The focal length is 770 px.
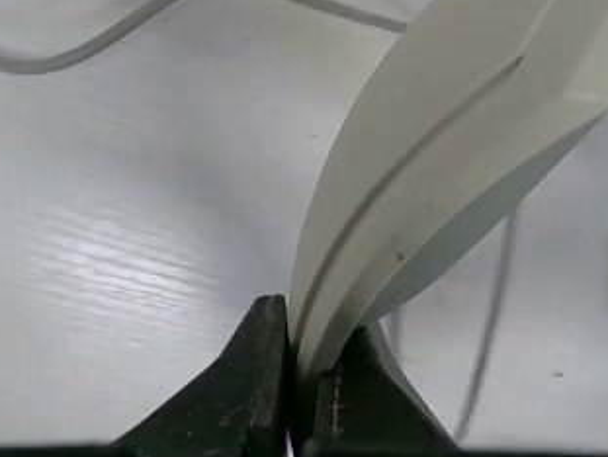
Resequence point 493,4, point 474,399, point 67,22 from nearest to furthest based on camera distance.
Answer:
point 493,4 → point 67,22 → point 474,399

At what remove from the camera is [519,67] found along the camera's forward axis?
0.272 feet

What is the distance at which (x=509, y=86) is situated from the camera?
0.274ft

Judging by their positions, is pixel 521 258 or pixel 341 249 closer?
pixel 341 249

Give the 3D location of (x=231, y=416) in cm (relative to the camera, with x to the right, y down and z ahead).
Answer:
(-0.8, 2.2, 8.9)

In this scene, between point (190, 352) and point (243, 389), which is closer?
point (243, 389)

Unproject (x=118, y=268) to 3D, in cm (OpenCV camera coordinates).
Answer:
(-6.6, 1.4, 27.8)

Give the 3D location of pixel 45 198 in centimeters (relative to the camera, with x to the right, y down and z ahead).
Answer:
(-8.4, -1.0, 25.6)

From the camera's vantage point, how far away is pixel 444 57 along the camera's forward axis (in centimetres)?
9.3

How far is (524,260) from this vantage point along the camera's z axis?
0.369 m

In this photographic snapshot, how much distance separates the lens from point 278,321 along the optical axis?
13.0 centimetres

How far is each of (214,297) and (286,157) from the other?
0.062m

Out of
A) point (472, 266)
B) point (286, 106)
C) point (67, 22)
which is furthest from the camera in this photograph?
point (472, 266)

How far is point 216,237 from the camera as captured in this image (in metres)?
0.290

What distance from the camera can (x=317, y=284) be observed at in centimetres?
10.4

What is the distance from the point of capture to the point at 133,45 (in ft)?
0.808

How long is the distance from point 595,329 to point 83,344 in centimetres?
27.7

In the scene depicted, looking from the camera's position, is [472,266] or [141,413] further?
[472,266]

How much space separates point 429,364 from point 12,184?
0.695 ft

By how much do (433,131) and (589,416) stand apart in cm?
41.7

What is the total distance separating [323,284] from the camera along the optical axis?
0.103m

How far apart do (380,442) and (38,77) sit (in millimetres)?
194
